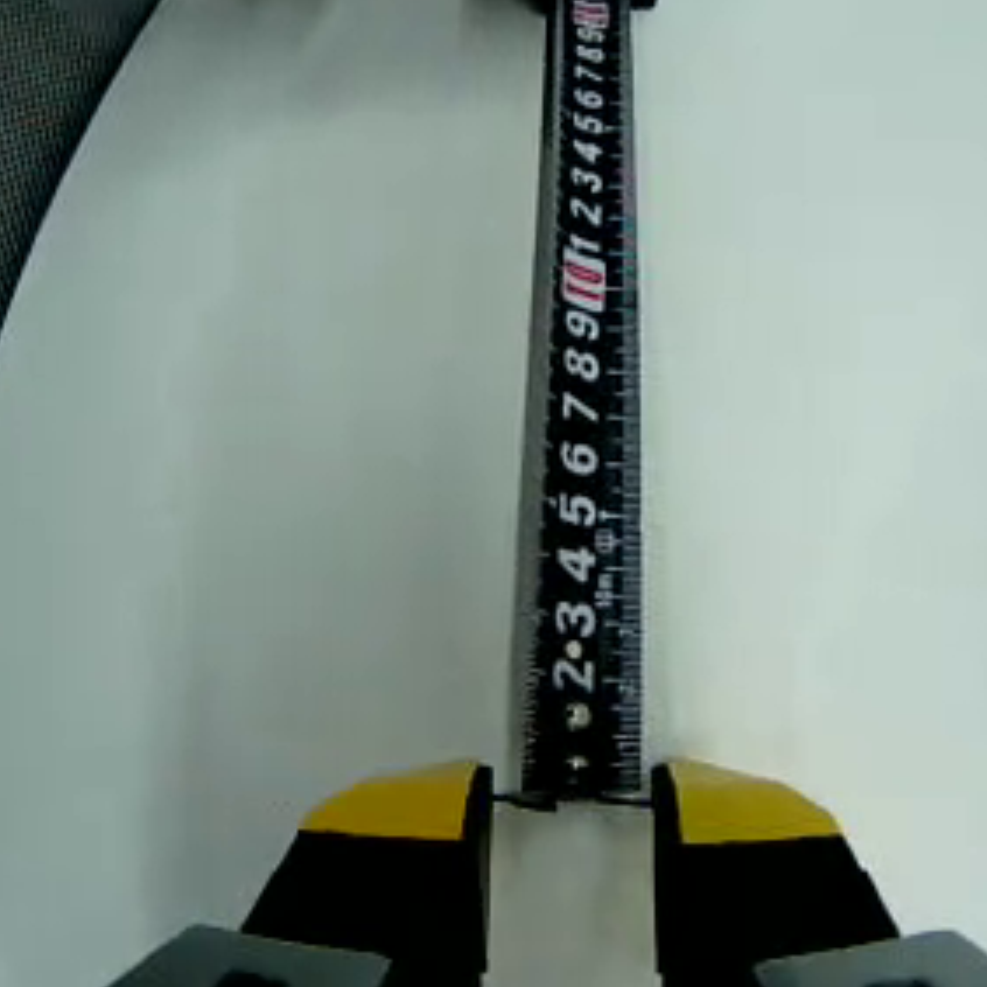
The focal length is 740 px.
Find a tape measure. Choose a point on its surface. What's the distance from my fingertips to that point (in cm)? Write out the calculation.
Where the fingertips would meet: pixel (571, 757), depth ≈ 12.5 cm
Tape measure: pixel (586, 572), depth ≈ 13.5 cm
Forward = object depth - fingertip depth = 13.5 - 12.5 = 1.0 cm
Right of the fingertips ≈ 0.3 cm
Down from the fingertips ≈ -3.3 cm
Distance = sqrt(forward^2 + right^2 + down^2) = sqrt(1.0^2 + 0.3^2 + (-3.3)^2) = 3.5 cm
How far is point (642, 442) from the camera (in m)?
0.154
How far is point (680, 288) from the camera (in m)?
0.167
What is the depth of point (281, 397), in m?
0.171
